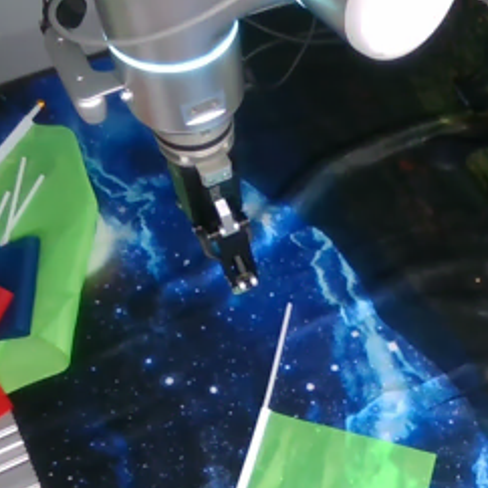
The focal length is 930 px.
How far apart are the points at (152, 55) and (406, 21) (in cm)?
18.3
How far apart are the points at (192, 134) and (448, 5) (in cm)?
22.6
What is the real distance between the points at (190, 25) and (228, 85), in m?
0.080
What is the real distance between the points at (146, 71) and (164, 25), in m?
0.061
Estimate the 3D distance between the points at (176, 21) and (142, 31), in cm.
2.6
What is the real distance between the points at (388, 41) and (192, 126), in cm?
18.3
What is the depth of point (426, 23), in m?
0.645
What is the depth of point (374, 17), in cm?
61.3
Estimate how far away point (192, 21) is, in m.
0.642
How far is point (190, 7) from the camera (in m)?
0.632
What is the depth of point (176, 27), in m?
0.641
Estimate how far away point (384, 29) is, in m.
0.621
